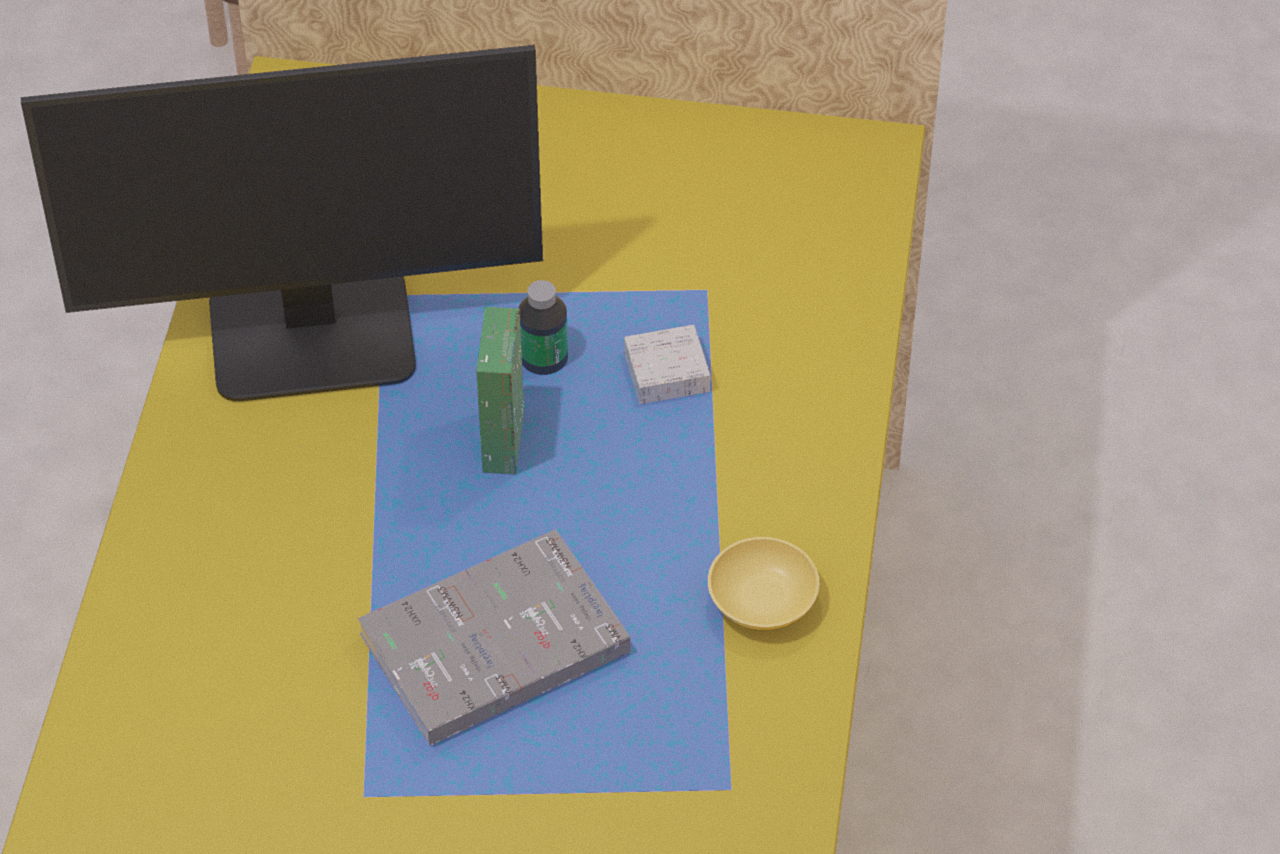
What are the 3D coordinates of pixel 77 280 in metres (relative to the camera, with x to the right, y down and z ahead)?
(-0.601, -0.157, 3.379)

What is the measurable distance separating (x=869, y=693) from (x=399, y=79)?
116.9cm

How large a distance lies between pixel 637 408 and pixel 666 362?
59 millimetres

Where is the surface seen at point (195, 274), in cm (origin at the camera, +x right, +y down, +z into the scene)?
(-47.8, -16.4, 339.9)

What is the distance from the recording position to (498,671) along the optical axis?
3.192 meters

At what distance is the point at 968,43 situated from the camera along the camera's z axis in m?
4.735

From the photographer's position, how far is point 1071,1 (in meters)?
4.792

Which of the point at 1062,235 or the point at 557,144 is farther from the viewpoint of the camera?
the point at 1062,235

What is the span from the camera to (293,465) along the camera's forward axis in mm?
3395

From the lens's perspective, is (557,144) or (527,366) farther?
(557,144)

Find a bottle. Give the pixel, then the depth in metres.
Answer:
[543,330], 3.416 metres

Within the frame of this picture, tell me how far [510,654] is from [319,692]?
0.650 ft

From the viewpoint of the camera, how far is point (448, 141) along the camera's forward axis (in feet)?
10.822

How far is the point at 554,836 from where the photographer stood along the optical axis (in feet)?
10.179

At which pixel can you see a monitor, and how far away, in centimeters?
(293,204), 333.8 centimeters

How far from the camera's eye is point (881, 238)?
3603 mm

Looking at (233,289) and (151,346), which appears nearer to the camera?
(233,289)

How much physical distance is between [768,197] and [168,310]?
1.110 metres

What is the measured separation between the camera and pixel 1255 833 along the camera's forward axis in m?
3.866
